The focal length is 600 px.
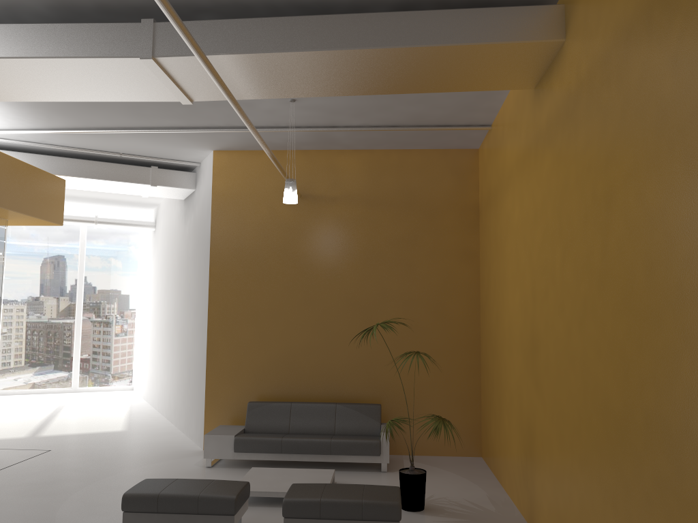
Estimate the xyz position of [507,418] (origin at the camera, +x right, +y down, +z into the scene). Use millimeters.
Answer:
(1785, 1770, 6809)

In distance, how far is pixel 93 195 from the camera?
12.9m

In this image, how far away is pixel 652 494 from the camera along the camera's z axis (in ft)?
10.2

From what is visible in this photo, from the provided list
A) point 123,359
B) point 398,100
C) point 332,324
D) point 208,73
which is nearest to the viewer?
point 208,73

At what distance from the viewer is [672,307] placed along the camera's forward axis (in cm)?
289

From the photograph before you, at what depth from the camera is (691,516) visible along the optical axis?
8.87 feet

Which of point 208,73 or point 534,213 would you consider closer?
point 208,73

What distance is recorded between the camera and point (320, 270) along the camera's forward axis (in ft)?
29.6

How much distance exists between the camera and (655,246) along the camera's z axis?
121 inches

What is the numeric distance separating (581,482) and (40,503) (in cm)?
532

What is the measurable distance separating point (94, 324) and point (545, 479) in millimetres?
13477

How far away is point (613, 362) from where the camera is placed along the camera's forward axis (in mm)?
3636

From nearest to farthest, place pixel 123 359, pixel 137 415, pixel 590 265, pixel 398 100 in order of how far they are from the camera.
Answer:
pixel 590 265 → pixel 398 100 → pixel 137 415 → pixel 123 359

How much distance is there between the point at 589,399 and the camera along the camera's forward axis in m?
4.06

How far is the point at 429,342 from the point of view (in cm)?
881

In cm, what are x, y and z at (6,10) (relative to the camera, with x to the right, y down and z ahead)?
(-289, -212, 510)

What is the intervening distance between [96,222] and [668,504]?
12934mm

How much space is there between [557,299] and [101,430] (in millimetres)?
8495

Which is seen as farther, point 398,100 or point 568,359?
point 398,100

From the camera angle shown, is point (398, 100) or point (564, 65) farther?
point (398, 100)

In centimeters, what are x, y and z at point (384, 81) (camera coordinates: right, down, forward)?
(32, -161, 540)

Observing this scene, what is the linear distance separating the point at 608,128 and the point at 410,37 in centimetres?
176

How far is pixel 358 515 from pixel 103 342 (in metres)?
12.6
